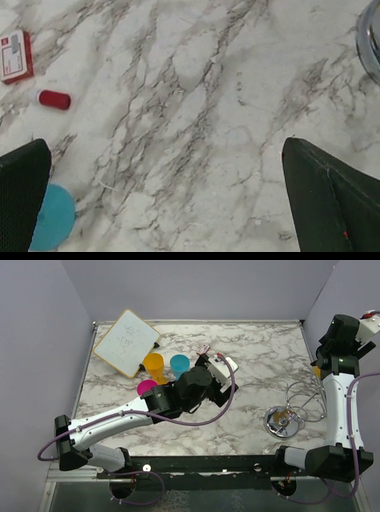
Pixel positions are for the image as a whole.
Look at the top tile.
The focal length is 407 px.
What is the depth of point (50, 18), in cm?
55.6
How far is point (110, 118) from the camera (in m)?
0.485
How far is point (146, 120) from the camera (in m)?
0.476
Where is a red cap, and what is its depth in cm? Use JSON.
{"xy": [55, 99], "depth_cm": 49.1}
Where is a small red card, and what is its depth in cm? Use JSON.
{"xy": [14, 56], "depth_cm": 52.6}
